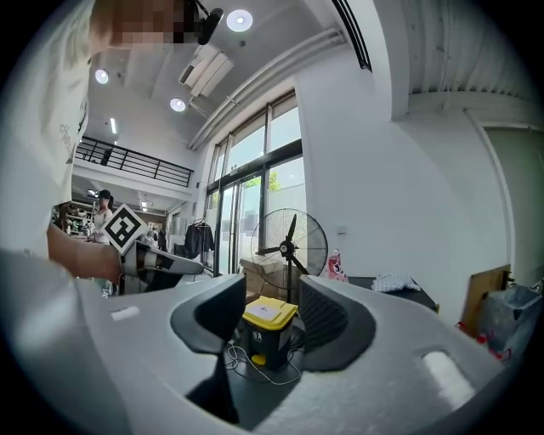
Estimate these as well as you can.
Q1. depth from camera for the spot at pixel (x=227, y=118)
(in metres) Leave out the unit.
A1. 3.12

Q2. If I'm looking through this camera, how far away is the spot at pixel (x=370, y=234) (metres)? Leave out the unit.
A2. 0.99

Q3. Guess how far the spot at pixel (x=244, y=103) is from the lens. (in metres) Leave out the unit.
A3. 2.72

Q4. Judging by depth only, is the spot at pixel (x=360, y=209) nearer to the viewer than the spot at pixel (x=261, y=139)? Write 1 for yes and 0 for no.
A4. 1

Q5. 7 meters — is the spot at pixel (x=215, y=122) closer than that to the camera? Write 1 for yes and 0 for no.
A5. 1

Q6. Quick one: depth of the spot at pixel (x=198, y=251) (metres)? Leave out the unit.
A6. 2.68

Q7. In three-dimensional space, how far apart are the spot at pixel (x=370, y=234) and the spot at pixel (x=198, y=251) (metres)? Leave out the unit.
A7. 3.17

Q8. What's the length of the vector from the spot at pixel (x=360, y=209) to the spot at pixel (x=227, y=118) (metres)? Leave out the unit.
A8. 4.03

